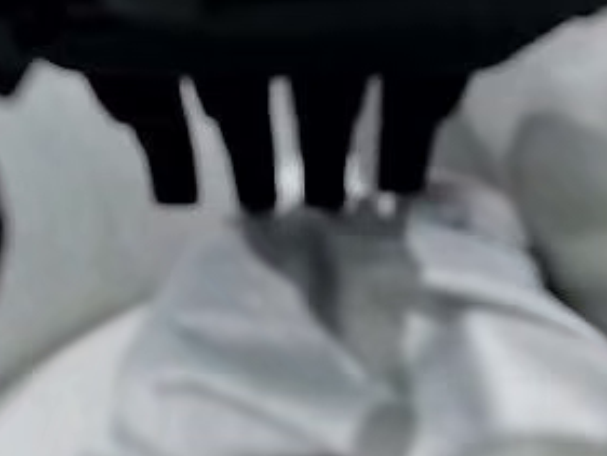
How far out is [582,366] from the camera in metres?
0.091

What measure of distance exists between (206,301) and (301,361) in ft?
0.068

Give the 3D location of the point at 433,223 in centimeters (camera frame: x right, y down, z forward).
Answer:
(2.2, -0.1, 11.2)

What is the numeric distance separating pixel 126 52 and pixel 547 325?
0.225 feet

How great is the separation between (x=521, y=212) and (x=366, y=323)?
0.041 m

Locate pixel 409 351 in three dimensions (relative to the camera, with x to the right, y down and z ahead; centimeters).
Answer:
(1.6, 1.9, 9.9)

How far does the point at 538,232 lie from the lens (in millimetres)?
122

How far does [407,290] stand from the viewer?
0.343ft

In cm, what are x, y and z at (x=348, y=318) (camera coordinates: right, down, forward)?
(0.7, 1.5, 10.4)

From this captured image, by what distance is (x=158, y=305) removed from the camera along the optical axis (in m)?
0.113

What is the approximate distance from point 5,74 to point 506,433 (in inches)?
2.89

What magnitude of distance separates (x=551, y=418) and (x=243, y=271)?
0.178 feet

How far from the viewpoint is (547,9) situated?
0.067 metres

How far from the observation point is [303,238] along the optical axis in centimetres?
11.8

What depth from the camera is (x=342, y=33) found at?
70mm

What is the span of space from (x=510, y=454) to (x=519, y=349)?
1.5 cm

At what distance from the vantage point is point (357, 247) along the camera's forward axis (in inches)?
4.41

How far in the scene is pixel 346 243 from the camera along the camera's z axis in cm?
11.4
